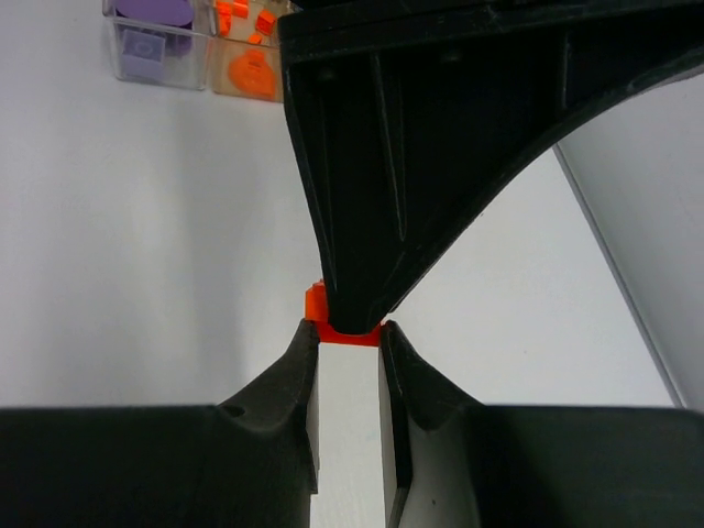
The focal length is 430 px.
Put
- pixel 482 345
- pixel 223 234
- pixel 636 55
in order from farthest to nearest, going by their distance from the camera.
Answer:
pixel 482 345
pixel 223 234
pixel 636 55

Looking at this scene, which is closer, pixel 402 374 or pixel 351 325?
pixel 402 374

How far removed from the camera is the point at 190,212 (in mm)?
344

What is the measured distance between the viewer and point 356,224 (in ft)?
0.404

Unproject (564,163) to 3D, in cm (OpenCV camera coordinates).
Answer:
(29.0, -14.5, 60.1)

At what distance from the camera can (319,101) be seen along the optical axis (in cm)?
11.0

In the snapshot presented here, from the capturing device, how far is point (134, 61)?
0.362m

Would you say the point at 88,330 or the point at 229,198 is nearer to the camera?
the point at 88,330

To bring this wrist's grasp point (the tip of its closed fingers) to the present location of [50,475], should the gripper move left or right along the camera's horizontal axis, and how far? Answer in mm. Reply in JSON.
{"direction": "left", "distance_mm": 20}

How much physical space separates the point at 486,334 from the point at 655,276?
0.959ft

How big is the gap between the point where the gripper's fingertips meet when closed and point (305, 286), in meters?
0.211

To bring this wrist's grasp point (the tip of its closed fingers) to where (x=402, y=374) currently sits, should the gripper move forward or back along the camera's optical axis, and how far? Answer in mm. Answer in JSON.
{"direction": "back", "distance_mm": 51}

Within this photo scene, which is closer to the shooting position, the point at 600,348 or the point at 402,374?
the point at 402,374

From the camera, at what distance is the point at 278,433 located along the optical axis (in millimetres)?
64

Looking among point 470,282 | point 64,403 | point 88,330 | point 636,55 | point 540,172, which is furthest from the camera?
point 540,172

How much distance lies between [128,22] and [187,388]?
29.0 centimetres

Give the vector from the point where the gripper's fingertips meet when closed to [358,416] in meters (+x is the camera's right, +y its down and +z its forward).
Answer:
(0.002, 0.090, 0.178)

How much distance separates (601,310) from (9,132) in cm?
57.7

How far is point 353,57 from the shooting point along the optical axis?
0.320 ft

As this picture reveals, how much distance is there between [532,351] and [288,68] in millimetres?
392

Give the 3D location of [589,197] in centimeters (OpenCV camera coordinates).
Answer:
(32.9, -9.9, 61.1)

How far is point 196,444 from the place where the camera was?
0.134 feet

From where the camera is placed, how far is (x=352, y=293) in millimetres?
131

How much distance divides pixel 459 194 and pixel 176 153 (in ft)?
1.039

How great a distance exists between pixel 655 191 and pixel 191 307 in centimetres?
55.7

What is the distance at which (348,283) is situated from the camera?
5.12 inches

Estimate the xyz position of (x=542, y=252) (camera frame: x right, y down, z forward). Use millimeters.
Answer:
(210, -16, 488)
